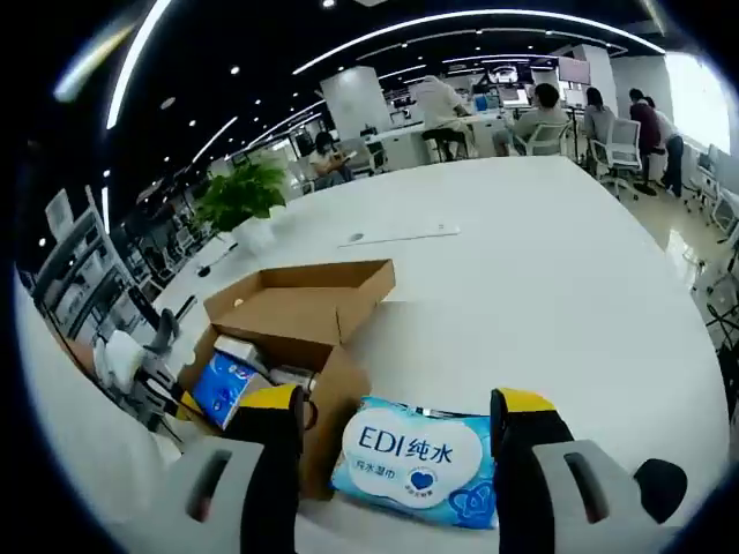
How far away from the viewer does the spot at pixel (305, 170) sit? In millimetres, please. 2801 mm
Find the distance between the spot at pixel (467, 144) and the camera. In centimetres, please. 239.7 cm
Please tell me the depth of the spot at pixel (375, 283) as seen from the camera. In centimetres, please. 28.1 cm
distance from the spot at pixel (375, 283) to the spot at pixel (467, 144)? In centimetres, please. 281.3 cm
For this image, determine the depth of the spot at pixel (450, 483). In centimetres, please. 12.5 cm
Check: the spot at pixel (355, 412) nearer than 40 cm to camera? yes
